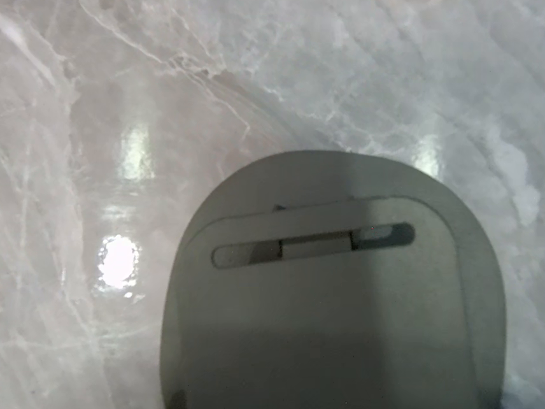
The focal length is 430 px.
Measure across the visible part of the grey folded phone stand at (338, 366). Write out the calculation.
True size: about 8.5 cm
Endpoints: (160, 366), (504, 366)
Apparent size = 504 - 160 = 344 px
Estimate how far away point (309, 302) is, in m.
0.091
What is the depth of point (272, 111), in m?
0.116
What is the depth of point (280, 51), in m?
0.118
